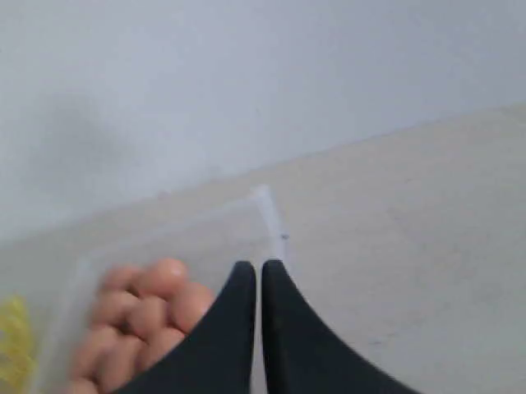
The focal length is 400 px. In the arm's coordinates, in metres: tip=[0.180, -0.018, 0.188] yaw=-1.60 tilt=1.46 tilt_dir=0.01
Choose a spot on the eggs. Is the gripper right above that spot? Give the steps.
Eggs: at (139, 315)
Spot straight below the gripper: below the picture
Offset right in the picture ~ -0.177 m
Offset up in the picture ~ 0.198 m
Picture right, in the arm's axes = (cos(yaw), sin(yaw)) = (cos(-1.60), sin(-1.60)) = (-0.029, -1.000)
Picture up, in the arm's axes = (-sin(yaw), cos(yaw)) = (1.000, -0.029)
Move = offset right * picture right + offset up * picture up = -0.177 * (-0.029, -1.000) + 0.198 * (1.000, -0.029) = (0.203, 0.171) m
Goal = tip + move = (0.180, -0.018) + (0.203, 0.171) = (0.383, 0.153) m
Distance to move = sqrt(0.203**2 + 0.171**2) = 0.265 m
Lined up (within 0.02 m)? 0.265 >= 0.02, so no
